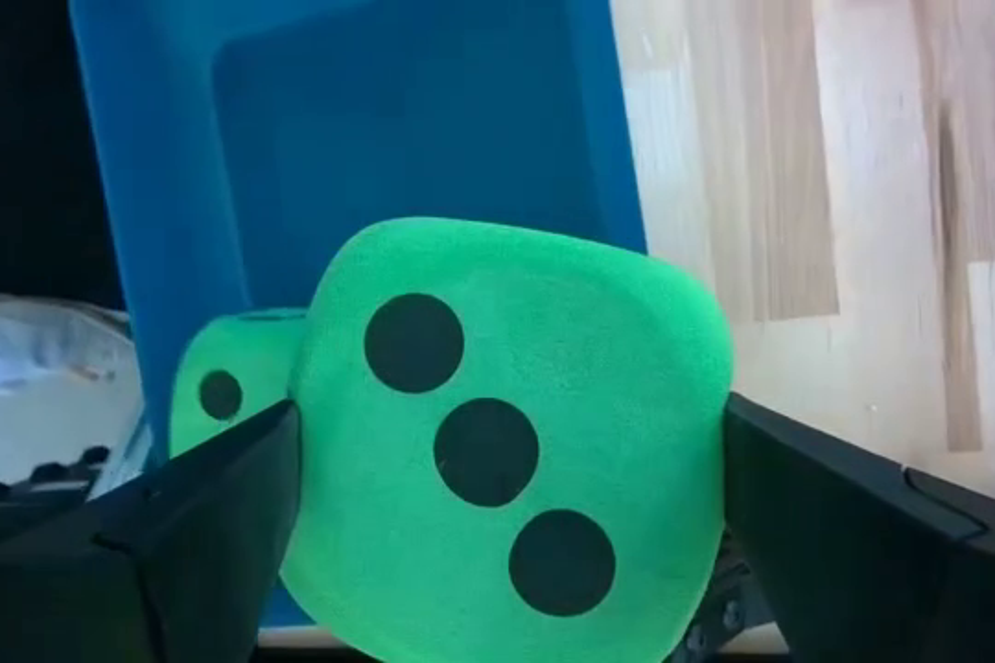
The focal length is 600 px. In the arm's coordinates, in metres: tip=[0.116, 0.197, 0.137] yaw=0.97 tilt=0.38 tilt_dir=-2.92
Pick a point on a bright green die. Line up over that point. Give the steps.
Bright green die: pixel (513, 461)
Spot straight below the gripper: (519, 430)
Error right in the picture ≈ 0.002 m
Error up in the picture ≈ -0.002 m
Picture right, in the arm's axes = (cos(yaw), sin(yaw)) = (cos(0.97), sin(0.97)) = (0.565, 0.825)
Picture up, in the arm's axes = (-sin(yaw), cos(yaw)) = (-0.825, 0.565)
Move = error right · picture right + error up · picture up = 0.002 · (0.565, 0.825) + (-0.002) · (-0.825, 0.565) = (0.003, 0.001) m
New position = tip + move = (0.116, 0.197) + (0.003, 0.001) = (0.119, 0.198) m
Length of the move = √(0.003² + 0.001²) = 0.003 m
Already lined up (within 0.02 m)? 0.003 < 0.02, so yes
